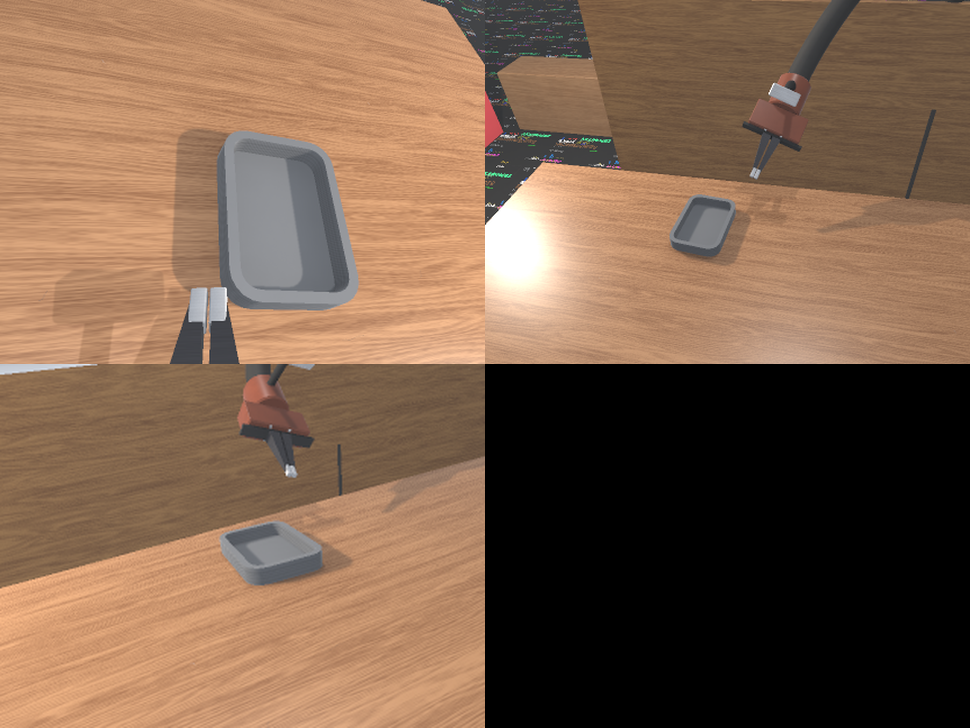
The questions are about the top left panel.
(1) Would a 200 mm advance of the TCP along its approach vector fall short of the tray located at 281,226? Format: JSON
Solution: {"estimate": false}
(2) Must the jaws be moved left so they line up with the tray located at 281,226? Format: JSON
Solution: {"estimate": false}
